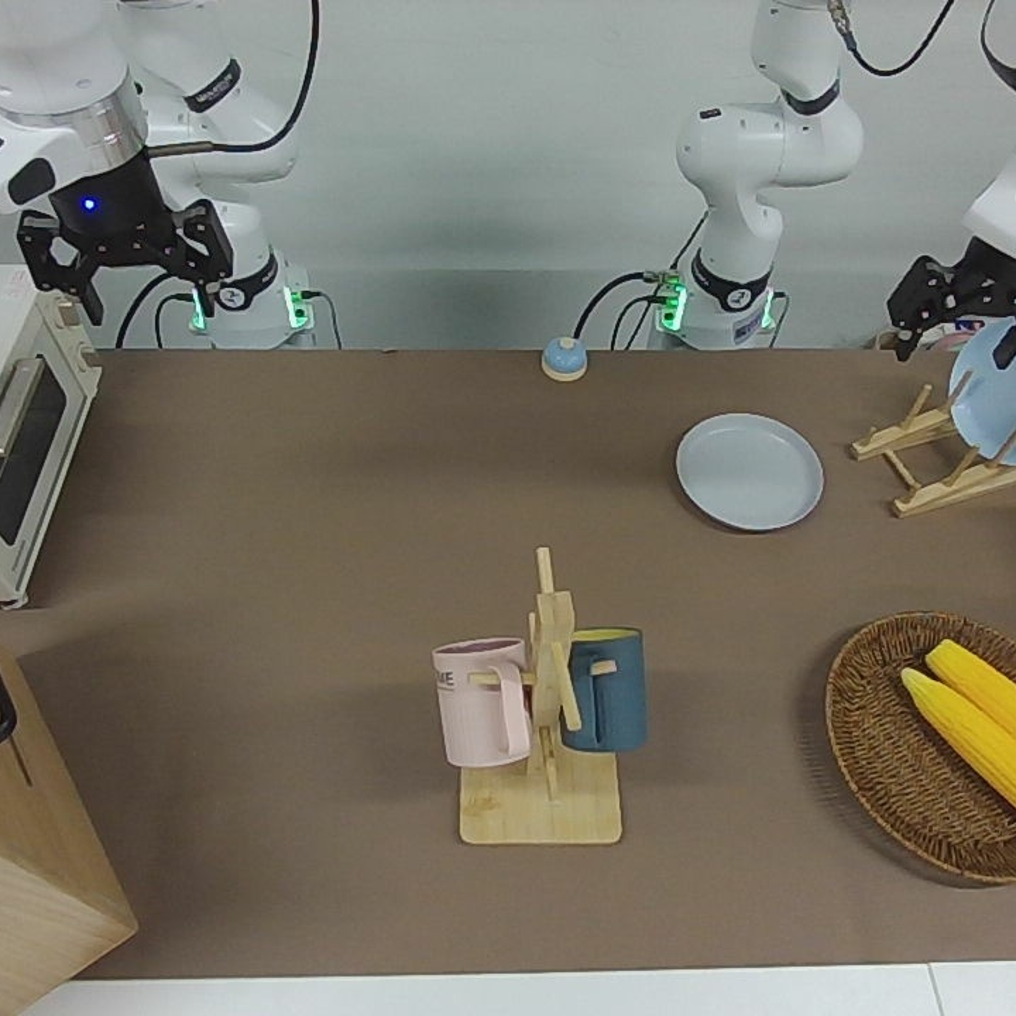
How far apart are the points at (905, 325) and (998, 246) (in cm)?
13.9
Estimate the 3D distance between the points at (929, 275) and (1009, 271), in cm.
5.9
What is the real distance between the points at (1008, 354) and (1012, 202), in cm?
20.8
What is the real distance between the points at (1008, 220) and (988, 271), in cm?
8.4
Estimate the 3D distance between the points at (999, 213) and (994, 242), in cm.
1.9
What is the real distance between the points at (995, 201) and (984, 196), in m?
0.009
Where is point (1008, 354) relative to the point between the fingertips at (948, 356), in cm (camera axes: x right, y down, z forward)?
4.4, 0.2, -1.9
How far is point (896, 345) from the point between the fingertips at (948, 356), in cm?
5.9
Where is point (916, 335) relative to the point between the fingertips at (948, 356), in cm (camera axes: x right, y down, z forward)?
-4.7, -1.3, -3.5
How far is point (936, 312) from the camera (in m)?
0.754
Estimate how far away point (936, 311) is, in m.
0.754
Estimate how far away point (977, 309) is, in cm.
74.7
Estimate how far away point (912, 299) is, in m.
0.740
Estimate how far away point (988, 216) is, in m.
0.626
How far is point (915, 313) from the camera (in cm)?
75.4
